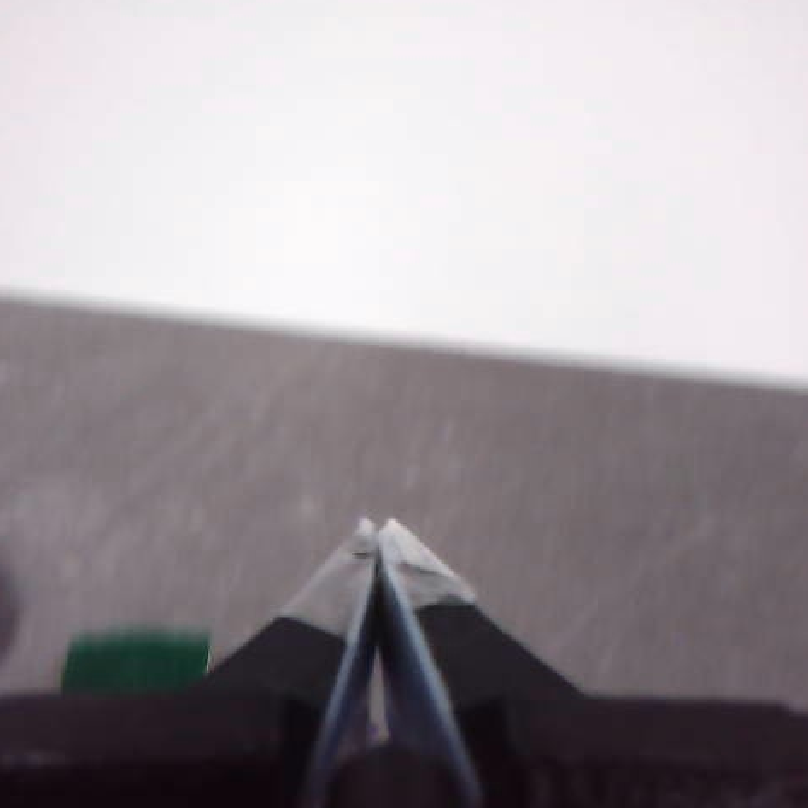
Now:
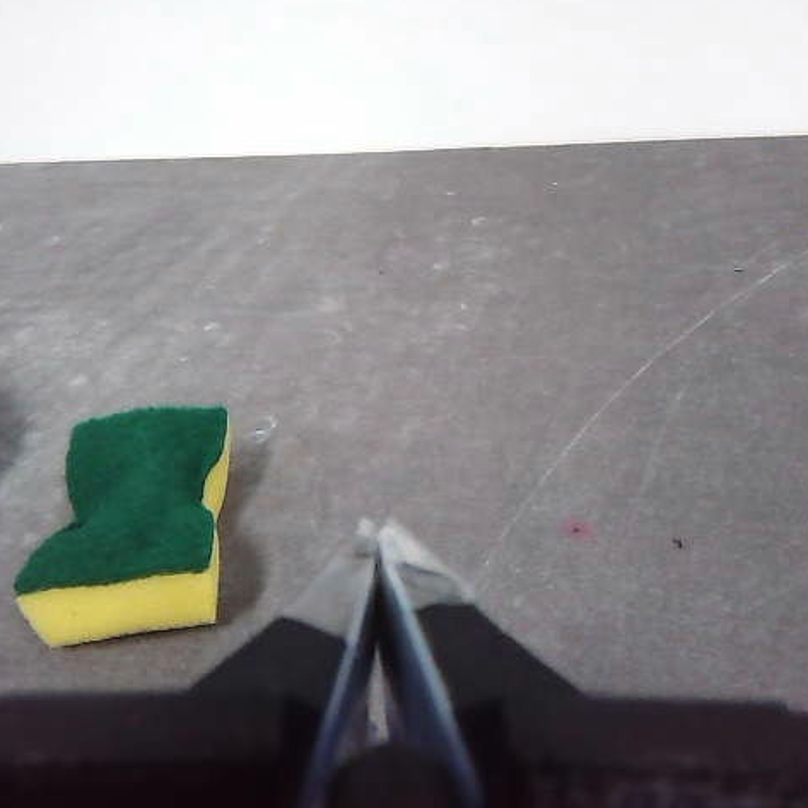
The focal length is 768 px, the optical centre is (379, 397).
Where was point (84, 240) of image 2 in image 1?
[87, 396]
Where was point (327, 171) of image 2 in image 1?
[318, 346]
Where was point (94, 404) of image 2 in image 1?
[86, 593]
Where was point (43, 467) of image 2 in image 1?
[35, 666]
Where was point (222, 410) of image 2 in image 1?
[208, 640]
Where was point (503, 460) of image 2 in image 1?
hidden
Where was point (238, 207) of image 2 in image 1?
[233, 377]
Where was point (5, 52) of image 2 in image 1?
[35, 198]
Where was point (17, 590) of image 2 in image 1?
out of view
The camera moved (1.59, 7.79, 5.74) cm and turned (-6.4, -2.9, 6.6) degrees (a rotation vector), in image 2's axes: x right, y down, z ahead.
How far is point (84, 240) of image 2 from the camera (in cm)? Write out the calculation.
Same point in image 1: (87, 396)
Lens distortion: small
With the camera's turn undone = (87, 396) rotated by (6.4, 2.9, -6.6) degrees = (126, 342)
Disparity in y = 342 − 240 = 102 px
Pixels from centre = 342 − 397 = -55 px
Depth = (focal length × move down − pixels from centre × move ahead) / disparity = (768 × 7.79 − (-55) × 5.74) / 102 = (5982.72 − (-315.7)) / 102 = 6298.42 / 102 = 61.7 cm
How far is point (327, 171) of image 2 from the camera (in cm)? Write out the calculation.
Same point in image 1: (318, 346)
Lens distortion: small
With the camera's turn undone = (318, 346) rotated by (6.4, 2.9, -6.6) degrees = (346, 265)
Disparity in y = 265 − 171 = 94 px
Pixels from centre = 265 − 397 = -132 px
Depth = (focal length × move down − pixels from centre × move ahead) / disparity = (768 × 7.79 − (-132) × 5.74) / 94 = (5982.72 − (-757.68)) / 94 = 6740.4 / 94 = 71.7 cm
